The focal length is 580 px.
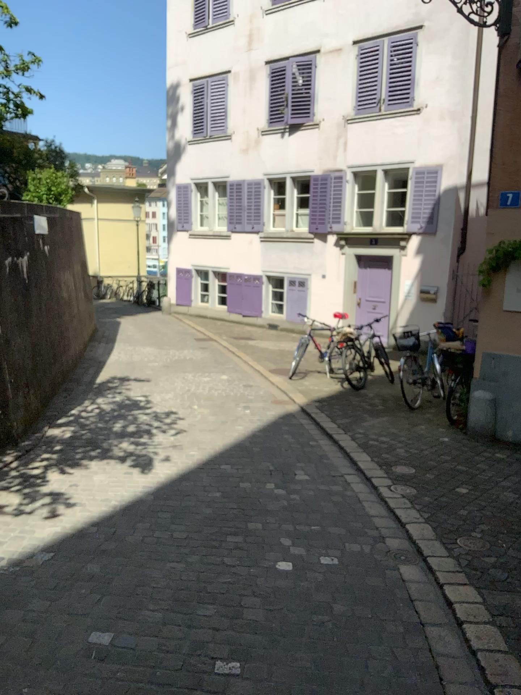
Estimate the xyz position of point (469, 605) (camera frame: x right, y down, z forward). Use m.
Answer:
(1.01, 1.26, 2.82)

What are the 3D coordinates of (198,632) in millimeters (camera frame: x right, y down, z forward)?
(-274, 1237, 2502)

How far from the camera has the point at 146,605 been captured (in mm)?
2691

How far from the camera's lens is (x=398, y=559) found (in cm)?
333

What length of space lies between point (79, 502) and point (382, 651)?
2335mm

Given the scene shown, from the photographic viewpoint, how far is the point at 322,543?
3.51 m

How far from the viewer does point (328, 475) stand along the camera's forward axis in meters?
4.82

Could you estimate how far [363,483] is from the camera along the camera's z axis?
183 inches

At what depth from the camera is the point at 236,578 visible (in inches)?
118

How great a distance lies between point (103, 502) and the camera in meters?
3.99

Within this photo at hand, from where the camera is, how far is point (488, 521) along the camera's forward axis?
12.8 feet

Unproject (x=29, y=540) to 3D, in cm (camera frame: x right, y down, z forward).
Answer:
(-133, 112, 333)

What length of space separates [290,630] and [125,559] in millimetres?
1041

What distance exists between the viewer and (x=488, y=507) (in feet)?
13.6
